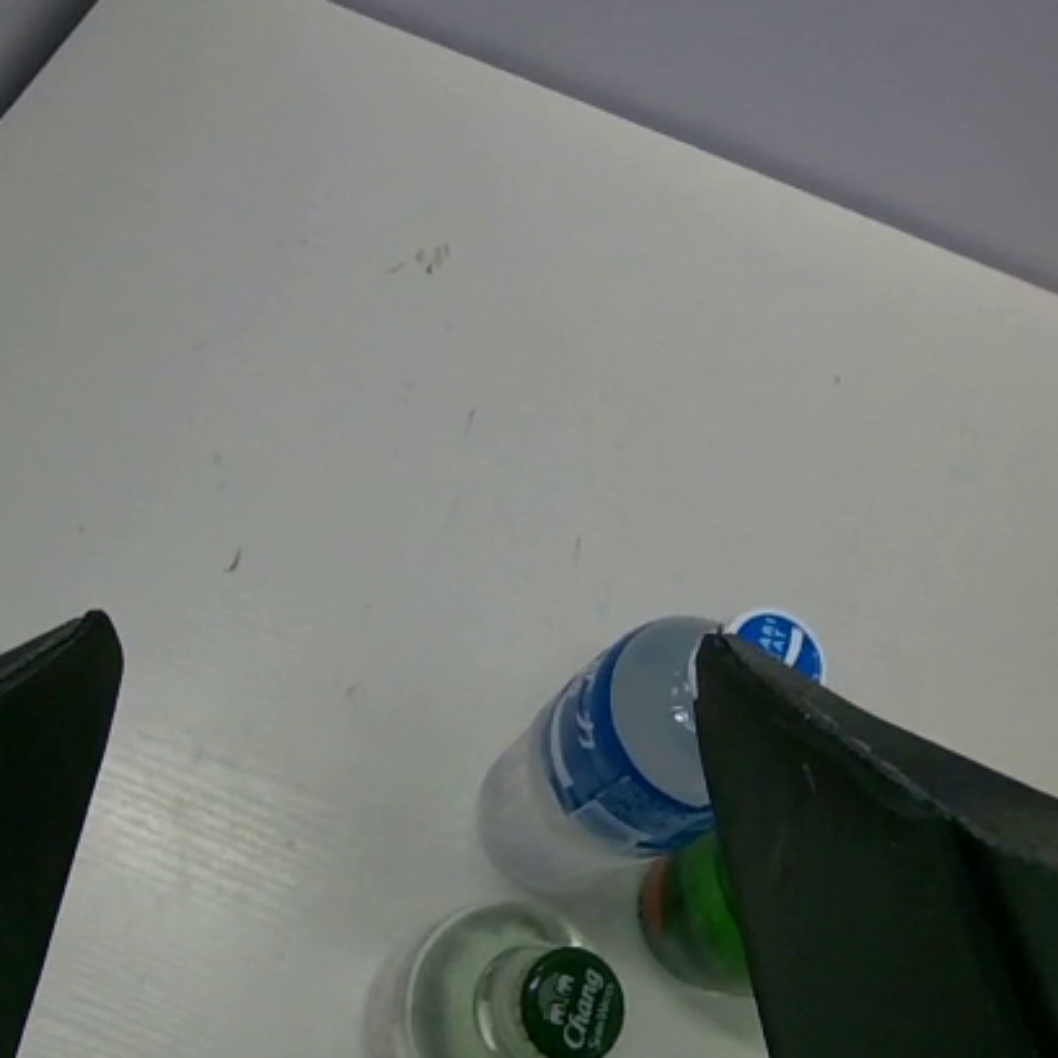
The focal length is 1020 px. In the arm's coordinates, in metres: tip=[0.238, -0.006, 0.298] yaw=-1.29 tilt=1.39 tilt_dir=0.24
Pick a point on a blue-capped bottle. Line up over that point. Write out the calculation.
Blue-capped bottle: pixel (598, 792)
Where the gripper would land: (260, 916)
Offset right in the image ≈ 0.090 m
Offset up in the image ≈ 0.023 m
Image right, in the arm's axes = (cos(yaw), sin(yaw)) = (cos(-1.29), sin(-1.29)) = (0.277, -0.961)
Image up, in the arm's axes = (-sin(yaw), cos(yaw)) = (0.961, 0.277)
Move = offset right · image right + offset up · image up = 0.090 · (0.277, -0.961) + 0.023 · (0.961, 0.277) = (0.047, -0.080) m
Goal = tip + move = (0.238, -0.006) + (0.047, -0.080) = (0.285, -0.086) m
Length of the move = √(0.047² + (-0.080)²) = 0.093 m
Lined up before moving (within 0.02 m)? 0.093 ≥ 0.02, so no
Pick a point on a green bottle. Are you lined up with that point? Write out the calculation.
Green bottle: pixel (686, 904)
Where the gripper would land: (260, 916)
Offset right in the image ≈ 0.152 m
Offset up in the image ≈ 0.004 m
Image right, in the arm's axes = (cos(yaw), sin(yaw)) = (cos(-1.29), sin(-1.29)) = (0.277, -0.961)
Image up, in the arm's axes = (-sin(yaw), cos(yaw)) = (0.961, 0.277)
Move = offset right · image right + offset up · image up = 0.152 · (0.277, -0.961) + 0.004 · (0.961, 0.277) = (0.046, -0.145) m
Goal = tip + move = (0.238, -0.006) + (0.046, -0.145) = (0.284, -0.151) m
Length of the move = √(0.046² + (-0.145)²) = 0.152 m
Lined up (within 0.02 m)? 0.152 ≥ 0.02, so no
